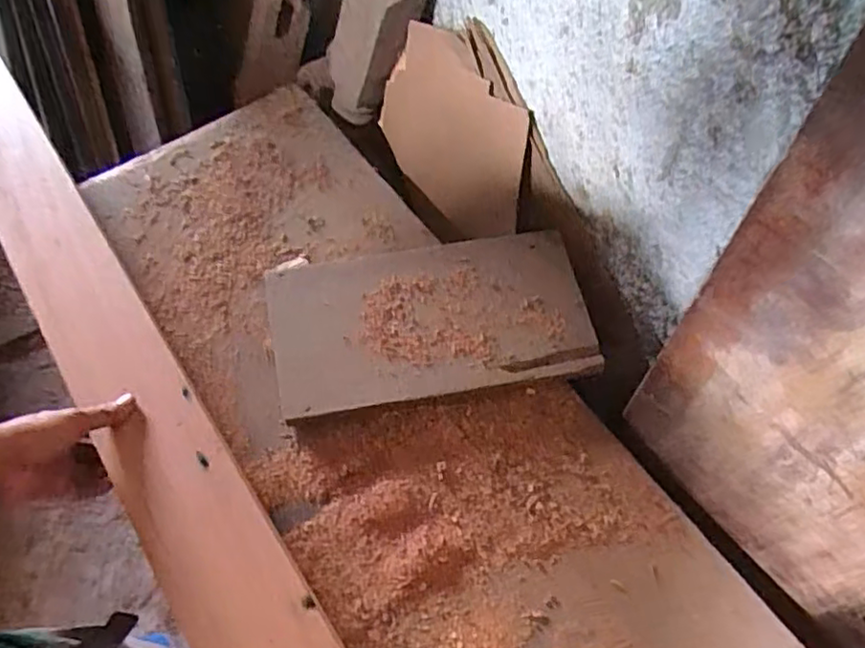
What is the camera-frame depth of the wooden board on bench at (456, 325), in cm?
75.2
